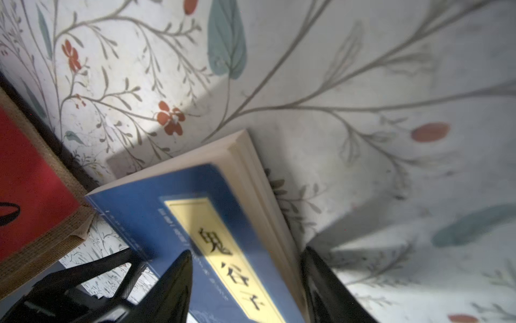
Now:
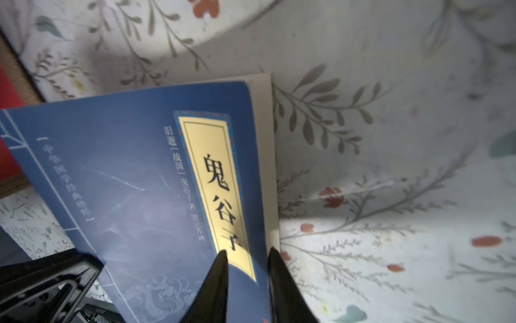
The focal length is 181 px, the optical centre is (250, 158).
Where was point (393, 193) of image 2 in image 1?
[359, 269]
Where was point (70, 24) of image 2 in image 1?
[87, 136]
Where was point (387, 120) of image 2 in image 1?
[333, 211]
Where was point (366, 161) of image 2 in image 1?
[326, 241]
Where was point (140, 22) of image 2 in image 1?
[131, 136]
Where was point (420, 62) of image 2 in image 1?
[344, 170]
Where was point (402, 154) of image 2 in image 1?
[355, 238]
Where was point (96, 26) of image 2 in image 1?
[103, 138]
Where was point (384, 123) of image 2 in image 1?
[332, 213]
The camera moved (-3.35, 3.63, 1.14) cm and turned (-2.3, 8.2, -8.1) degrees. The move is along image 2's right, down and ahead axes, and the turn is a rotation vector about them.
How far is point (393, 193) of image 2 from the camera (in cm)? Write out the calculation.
Same point in image 1: (359, 269)
Lens distortion: small, but non-square pixels can throw off triangulation
Depth ~ 8.2 cm
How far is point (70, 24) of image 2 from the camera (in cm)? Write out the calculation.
Same point in image 1: (87, 136)
Lens distortion: small, but non-square pixels can throw off triangulation
Depth ~ 11.1 cm
